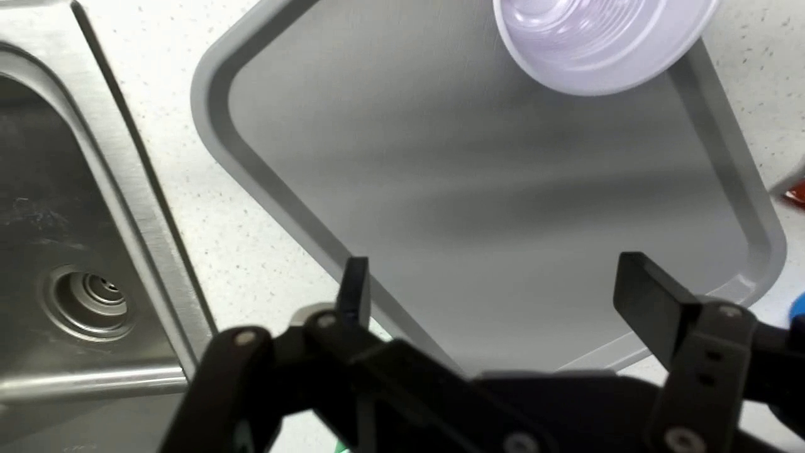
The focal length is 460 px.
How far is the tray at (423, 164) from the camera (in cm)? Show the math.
True size ~ 38.1 cm
Edge pixels: (245, 187), (764, 187)
Size in the image = 764 - 245 = 519 px
Depth = focal length * true size / size in the image = 460 * 38.1 / 519 = 33.8 cm
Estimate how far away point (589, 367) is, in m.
0.430
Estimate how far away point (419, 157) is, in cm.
33.9
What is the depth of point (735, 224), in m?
0.367
